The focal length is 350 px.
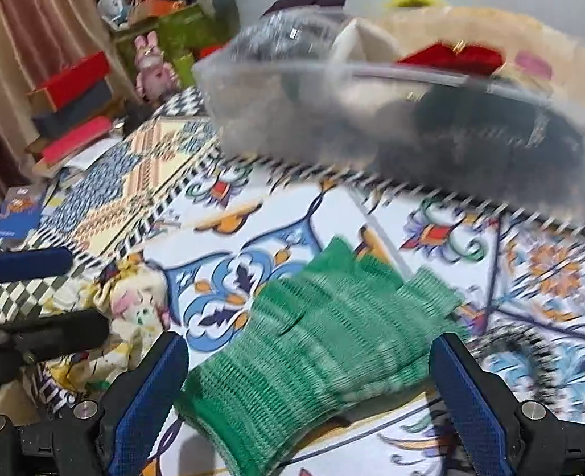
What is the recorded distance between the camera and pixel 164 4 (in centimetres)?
129.8

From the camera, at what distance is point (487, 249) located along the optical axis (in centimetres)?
16.0

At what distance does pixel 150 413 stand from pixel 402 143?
0.173m

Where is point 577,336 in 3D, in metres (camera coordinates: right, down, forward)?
(0.130, 0.044, 0.117)

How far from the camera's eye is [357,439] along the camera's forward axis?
0.373 ft

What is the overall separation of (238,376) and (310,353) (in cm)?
2.7

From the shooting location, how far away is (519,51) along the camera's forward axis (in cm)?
55.1

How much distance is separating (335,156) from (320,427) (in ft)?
0.516

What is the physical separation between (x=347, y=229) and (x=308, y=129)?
2.67 inches

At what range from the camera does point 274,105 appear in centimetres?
20.4

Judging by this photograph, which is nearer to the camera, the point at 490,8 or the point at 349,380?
the point at 349,380

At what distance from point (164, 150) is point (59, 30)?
172.2 centimetres

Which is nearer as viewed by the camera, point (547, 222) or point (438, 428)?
point (438, 428)

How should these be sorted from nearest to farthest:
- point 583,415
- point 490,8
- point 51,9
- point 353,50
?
point 583,415
point 353,50
point 490,8
point 51,9

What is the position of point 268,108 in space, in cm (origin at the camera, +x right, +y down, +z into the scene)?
(-1.5, -8.0, 20.8)

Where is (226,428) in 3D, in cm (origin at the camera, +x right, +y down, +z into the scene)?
(-2.3, 6.5, 10.7)

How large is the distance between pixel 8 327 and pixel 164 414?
0.072 m

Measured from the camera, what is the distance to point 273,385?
11.2 centimetres

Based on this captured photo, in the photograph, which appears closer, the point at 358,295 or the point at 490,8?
the point at 358,295

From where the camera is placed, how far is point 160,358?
0.095m

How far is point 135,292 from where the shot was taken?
162mm

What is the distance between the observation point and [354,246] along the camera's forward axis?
0.179 meters

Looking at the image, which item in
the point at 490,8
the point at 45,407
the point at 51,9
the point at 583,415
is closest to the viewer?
the point at 583,415
